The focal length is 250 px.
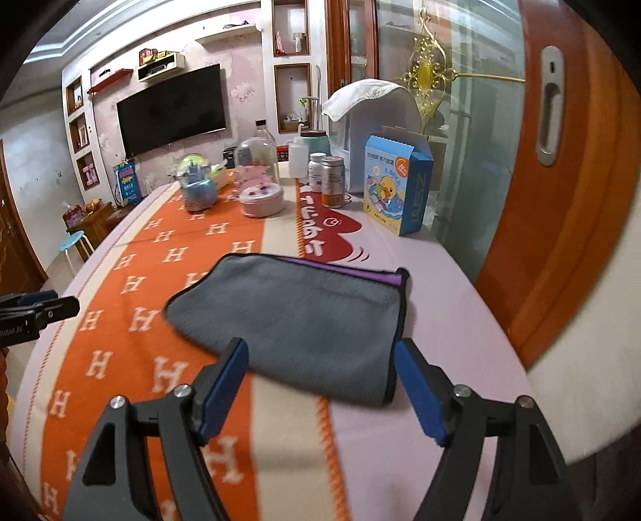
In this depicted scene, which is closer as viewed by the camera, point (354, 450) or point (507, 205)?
point (354, 450)

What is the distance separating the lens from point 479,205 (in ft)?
1.549

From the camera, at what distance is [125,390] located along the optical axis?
210 mm

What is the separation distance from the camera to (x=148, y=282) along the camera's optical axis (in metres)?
0.369

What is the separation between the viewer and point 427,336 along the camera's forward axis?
0.911ft

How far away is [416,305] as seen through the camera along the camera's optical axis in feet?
1.046

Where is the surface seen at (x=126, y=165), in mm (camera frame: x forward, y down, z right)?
(1696, -1099, -1955)

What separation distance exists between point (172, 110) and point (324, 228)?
7.114 feet

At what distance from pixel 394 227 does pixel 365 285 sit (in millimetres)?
179

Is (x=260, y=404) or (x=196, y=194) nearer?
(x=260, y=404)

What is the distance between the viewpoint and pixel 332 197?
534mm

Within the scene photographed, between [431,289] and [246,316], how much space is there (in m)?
0.263

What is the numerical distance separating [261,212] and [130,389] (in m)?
0.429

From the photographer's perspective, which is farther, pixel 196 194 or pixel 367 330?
pixel 196 194

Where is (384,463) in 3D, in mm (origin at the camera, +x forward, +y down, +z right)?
(169, 171, 57)

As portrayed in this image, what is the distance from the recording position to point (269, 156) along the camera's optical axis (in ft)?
1.567

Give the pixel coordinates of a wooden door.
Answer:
(561, 200)

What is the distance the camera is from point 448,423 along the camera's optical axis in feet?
0.197
